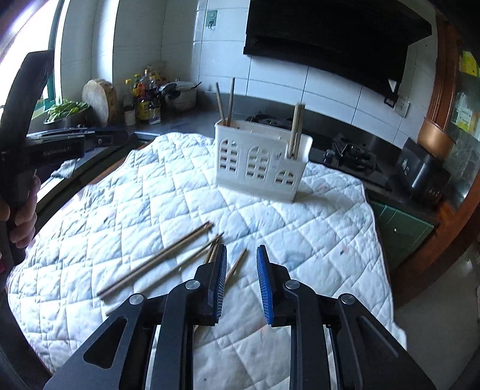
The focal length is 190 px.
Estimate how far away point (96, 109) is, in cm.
61.9
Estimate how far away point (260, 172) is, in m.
0.37
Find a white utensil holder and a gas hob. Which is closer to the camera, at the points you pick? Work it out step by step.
White utensil holder: at (261, 160), depth ~ 35.5 cm
Gas hob: at (354, 155), depth ~ 71.6 cm
Depths: 35.5 < 71.6
Answer: white utensil holder
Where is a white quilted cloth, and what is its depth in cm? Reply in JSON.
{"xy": [135, 210], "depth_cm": 33.5}
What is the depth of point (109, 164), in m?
0.64
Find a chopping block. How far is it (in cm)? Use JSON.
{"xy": [100, 100], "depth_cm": 58.1}
